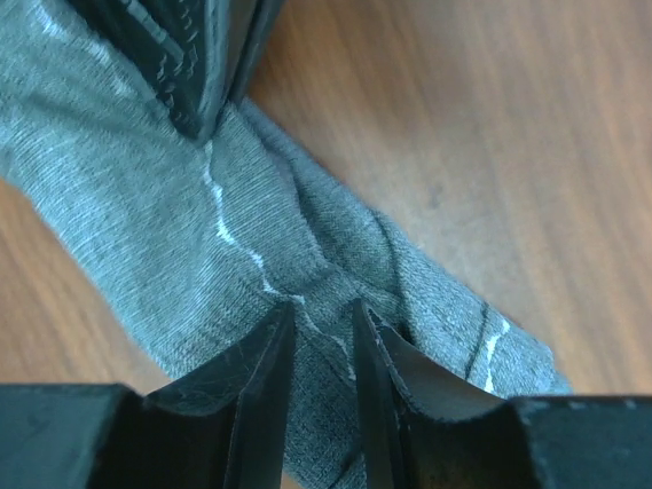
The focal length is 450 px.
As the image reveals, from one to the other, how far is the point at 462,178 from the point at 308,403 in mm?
92

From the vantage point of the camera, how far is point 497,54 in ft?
0.50

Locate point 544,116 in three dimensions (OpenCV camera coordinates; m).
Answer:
(0.075, -0.044, 0.155)

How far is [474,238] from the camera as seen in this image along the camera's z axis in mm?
158

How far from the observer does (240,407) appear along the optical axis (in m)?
0.07

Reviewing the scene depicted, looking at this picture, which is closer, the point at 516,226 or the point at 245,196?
the point at 245,196

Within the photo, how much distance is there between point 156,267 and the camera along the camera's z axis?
0.14 metres

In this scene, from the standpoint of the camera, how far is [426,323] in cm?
14.2

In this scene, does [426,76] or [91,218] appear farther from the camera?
[426,76]

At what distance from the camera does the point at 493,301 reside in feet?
0.52

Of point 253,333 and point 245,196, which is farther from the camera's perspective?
point 245,196

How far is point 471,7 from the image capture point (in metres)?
0.15

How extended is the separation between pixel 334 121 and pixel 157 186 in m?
0.06

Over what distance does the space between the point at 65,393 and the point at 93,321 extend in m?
0.14

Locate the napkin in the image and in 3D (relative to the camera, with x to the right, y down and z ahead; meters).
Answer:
[123, 228], at (-0.060, -0.005, 0.133)

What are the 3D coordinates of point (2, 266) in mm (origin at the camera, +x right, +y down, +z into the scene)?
(-115, 8, 159)

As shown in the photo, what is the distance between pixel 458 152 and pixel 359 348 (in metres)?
0.08

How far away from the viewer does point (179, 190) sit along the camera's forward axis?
137mm
